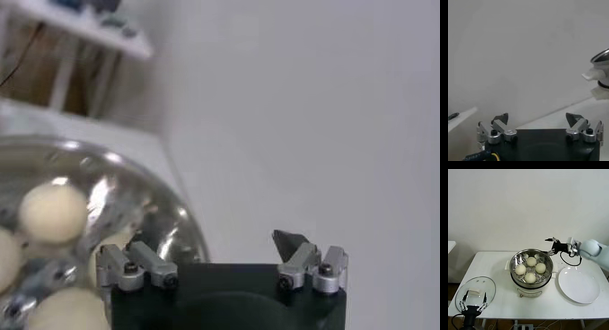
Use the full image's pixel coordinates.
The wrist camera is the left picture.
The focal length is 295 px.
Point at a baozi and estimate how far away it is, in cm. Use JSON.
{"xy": [52, 213], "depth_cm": 32.7}
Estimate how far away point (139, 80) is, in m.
1.130
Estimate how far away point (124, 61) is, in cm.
134.3
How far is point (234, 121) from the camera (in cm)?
62.7
